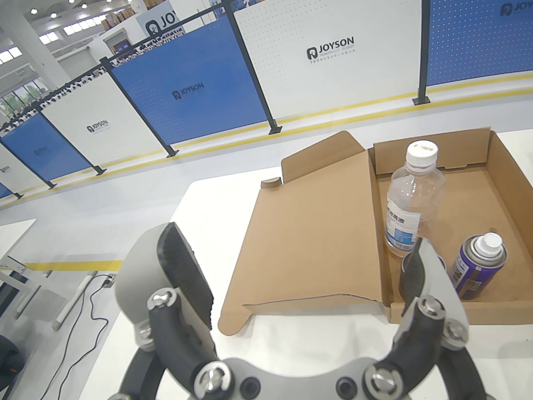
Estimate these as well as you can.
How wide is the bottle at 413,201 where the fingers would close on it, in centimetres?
5.9 cm

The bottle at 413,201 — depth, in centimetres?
26.2 cm

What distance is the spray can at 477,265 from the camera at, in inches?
9.3 in

